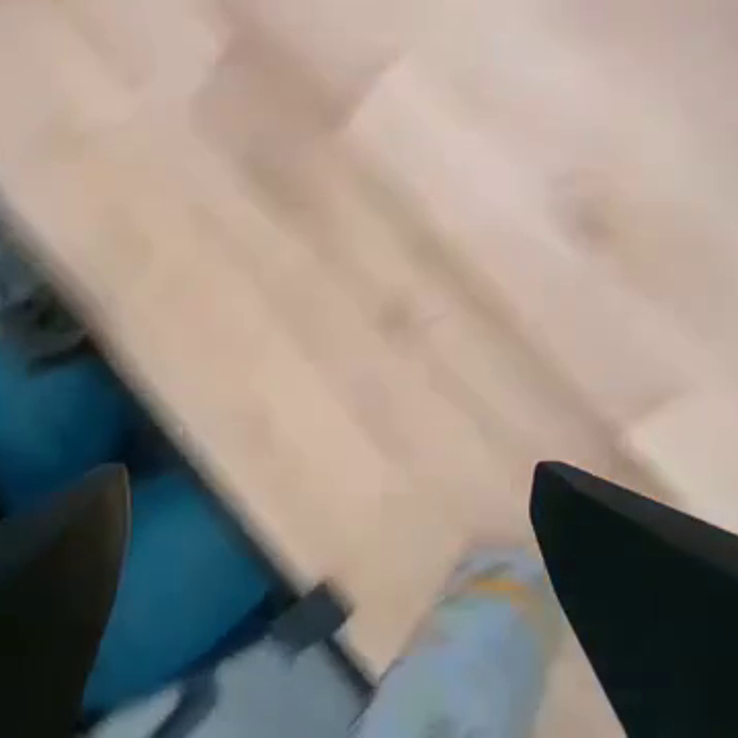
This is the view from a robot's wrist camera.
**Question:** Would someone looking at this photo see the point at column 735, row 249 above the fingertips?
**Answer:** yes

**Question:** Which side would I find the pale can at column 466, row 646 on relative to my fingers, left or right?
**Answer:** right

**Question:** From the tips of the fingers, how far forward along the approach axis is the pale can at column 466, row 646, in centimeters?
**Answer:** 10.2

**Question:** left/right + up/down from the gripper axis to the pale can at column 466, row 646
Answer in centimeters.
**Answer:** 6.2 right, 12.9 down

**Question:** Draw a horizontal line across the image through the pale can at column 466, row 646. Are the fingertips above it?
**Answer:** yes

